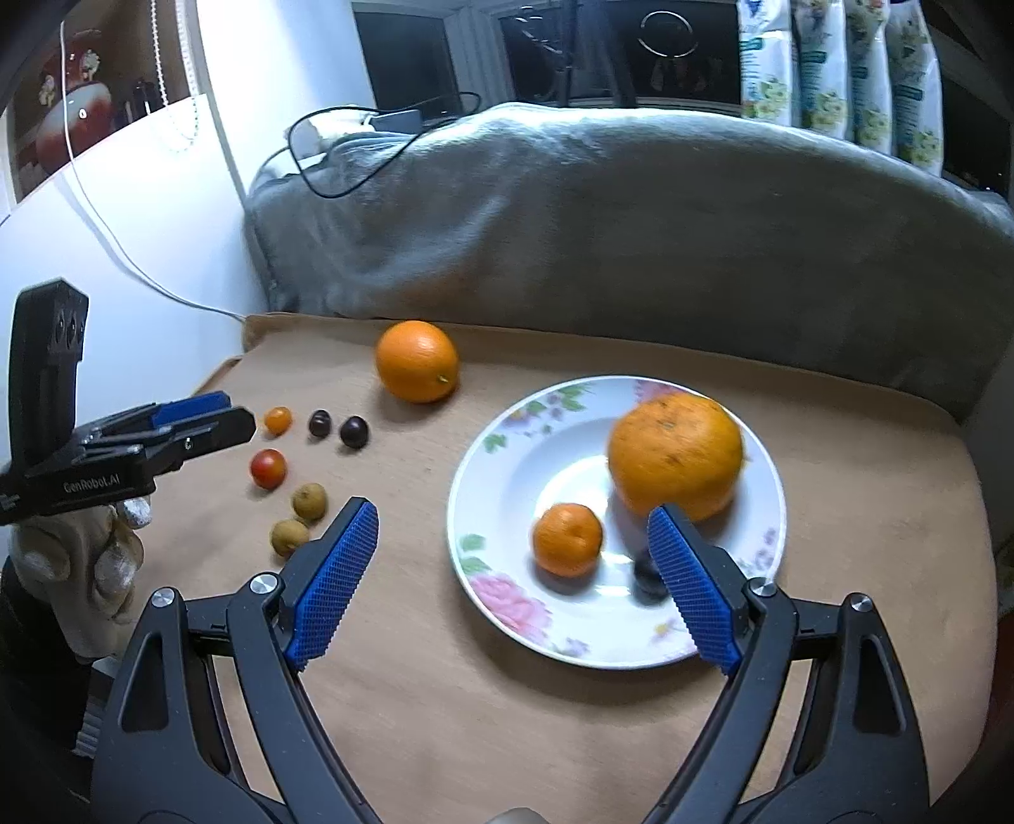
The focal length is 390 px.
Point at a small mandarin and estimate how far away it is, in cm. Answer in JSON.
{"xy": [568, 539], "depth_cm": 17.6}
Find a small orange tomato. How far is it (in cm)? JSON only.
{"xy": [277, 420], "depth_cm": 32.1}
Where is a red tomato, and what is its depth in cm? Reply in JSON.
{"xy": [268, 468], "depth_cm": 27.1}
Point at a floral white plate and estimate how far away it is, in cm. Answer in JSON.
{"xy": [507, 482], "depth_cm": 22.7}
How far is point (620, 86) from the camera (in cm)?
24.7
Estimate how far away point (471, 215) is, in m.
0.275
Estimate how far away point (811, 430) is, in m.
0.212
